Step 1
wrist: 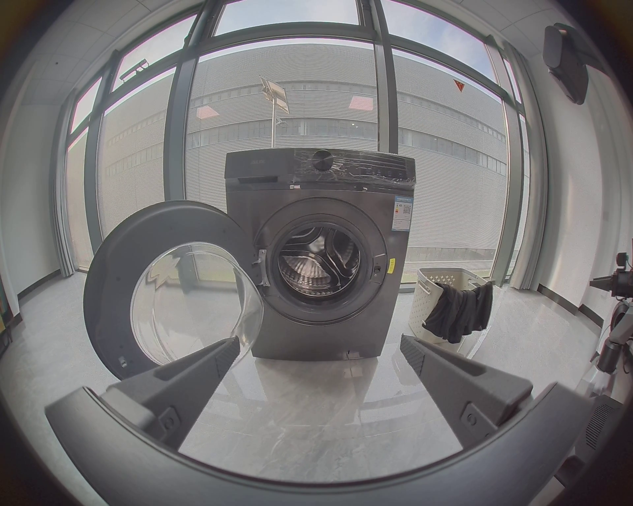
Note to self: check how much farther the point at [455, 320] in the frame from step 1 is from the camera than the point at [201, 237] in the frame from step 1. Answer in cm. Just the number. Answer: 29.2
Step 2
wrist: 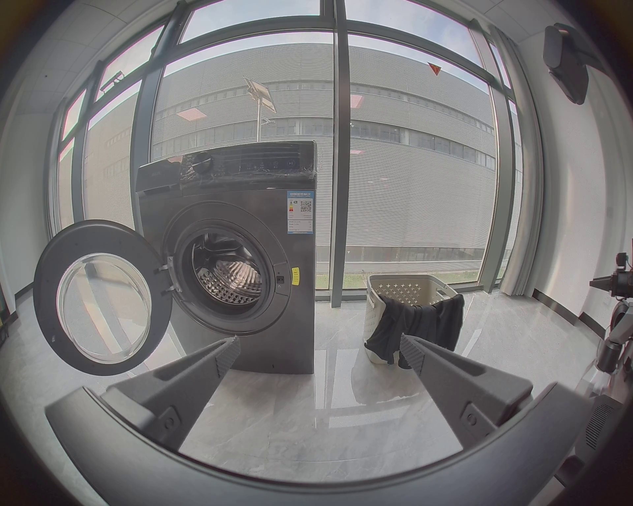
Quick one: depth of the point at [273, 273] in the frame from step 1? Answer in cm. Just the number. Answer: 55.3
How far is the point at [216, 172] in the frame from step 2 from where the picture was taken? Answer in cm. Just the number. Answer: 37.3
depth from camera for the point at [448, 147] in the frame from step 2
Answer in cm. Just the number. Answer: 92.4
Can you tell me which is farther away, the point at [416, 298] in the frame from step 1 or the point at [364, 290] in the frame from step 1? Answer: point at [416, 298] in the frame from step 1
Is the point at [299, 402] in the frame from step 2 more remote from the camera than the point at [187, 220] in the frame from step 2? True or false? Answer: True
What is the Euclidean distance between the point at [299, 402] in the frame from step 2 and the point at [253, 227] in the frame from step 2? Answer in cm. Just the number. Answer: 63.5
